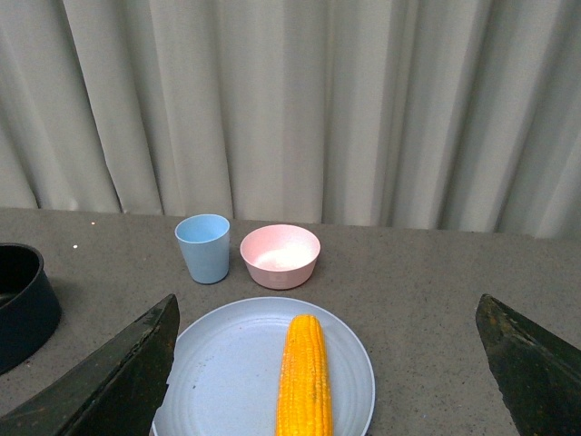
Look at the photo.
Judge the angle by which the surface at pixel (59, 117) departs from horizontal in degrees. 85°
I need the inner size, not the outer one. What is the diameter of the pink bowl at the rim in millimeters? 112 mm
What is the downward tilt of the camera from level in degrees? 30°
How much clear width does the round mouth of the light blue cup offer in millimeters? 70 mm
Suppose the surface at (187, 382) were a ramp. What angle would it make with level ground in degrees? 22°
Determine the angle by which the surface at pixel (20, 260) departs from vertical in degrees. 6°
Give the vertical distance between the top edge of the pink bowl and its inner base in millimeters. 45 mm
